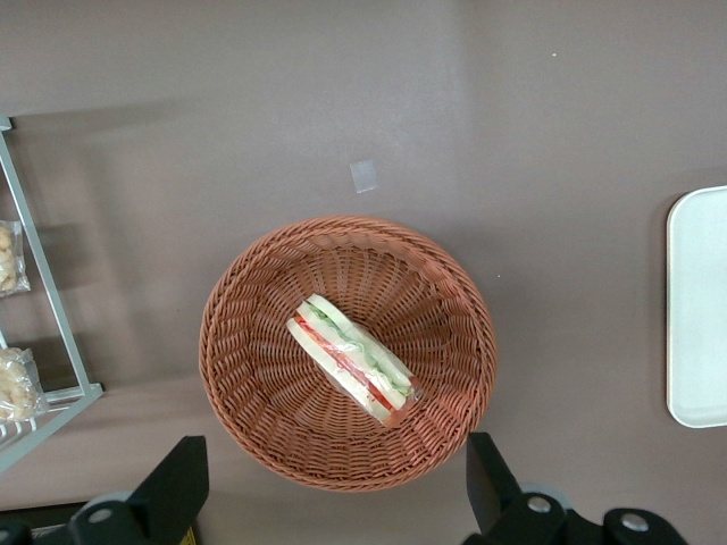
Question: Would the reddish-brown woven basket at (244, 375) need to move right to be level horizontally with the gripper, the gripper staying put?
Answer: Yes

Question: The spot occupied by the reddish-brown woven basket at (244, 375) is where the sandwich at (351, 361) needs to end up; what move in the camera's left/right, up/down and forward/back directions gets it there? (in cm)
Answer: Left by 12.0 centimetres, then down by 3.1 centimetres, then forward by 8.5 centimetres

